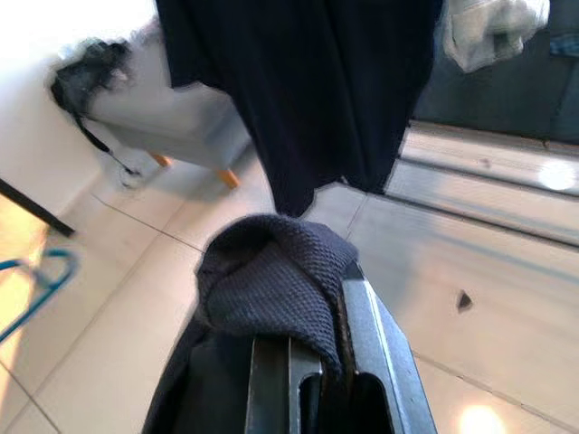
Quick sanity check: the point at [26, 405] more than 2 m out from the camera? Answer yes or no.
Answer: no
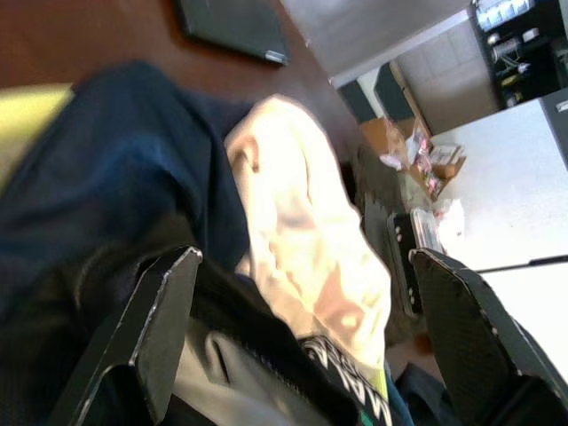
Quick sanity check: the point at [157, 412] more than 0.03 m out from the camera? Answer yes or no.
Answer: yes
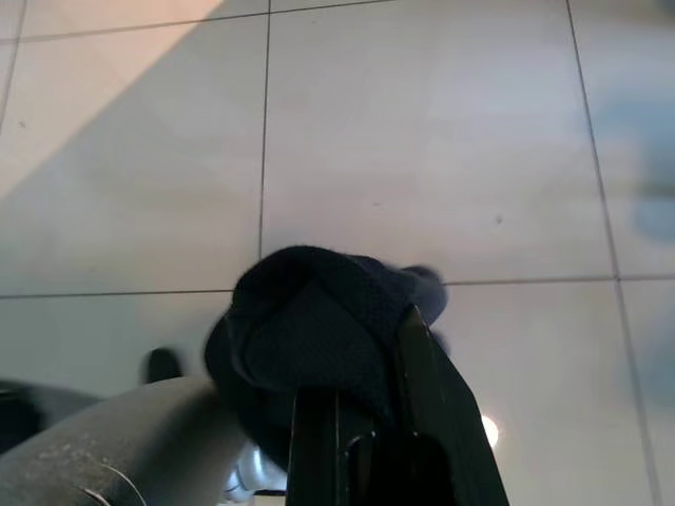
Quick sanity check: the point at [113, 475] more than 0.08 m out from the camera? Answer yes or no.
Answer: yes
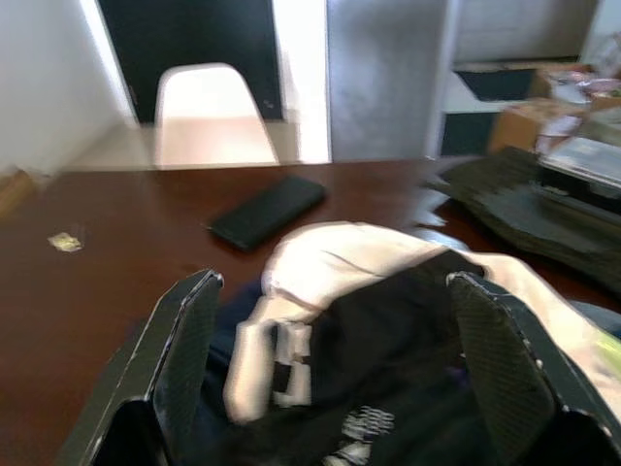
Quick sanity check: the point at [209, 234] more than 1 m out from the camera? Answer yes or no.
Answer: no
